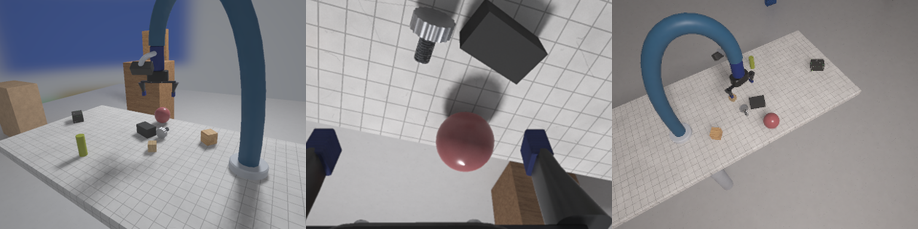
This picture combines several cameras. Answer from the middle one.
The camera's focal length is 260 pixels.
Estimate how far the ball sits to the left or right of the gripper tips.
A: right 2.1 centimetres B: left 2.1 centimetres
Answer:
A
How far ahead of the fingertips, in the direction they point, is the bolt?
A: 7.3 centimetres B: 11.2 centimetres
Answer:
B
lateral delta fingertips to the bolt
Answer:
Left 0.8 centimetres
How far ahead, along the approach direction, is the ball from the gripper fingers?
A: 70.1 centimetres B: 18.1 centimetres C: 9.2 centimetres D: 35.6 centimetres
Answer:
C
